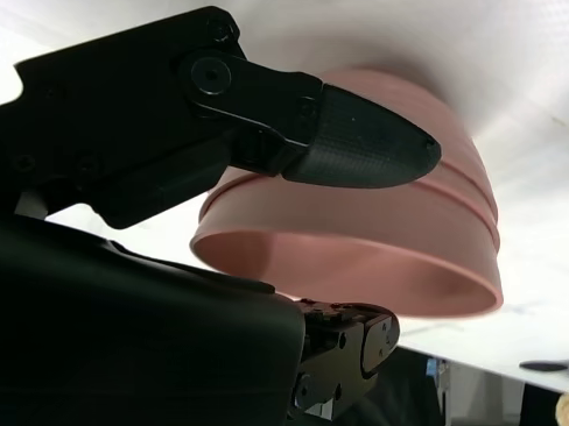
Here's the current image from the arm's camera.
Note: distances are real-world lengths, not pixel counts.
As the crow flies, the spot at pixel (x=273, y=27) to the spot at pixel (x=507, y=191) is 17 centimetres.
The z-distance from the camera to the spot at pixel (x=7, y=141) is 7 centimetres.
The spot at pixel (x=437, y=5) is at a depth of 18 centimetres.
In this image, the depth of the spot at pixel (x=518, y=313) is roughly 43 centimetres.
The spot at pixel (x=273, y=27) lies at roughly 20 centimetres from the camera.
